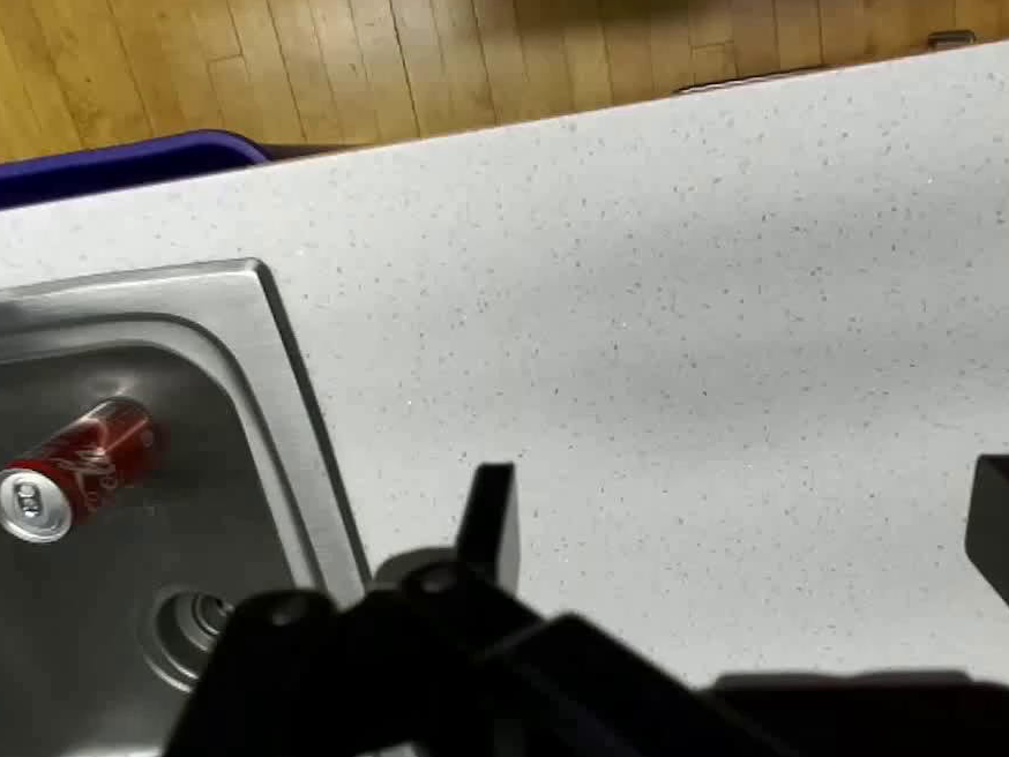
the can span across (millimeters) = 57
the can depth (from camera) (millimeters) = 525
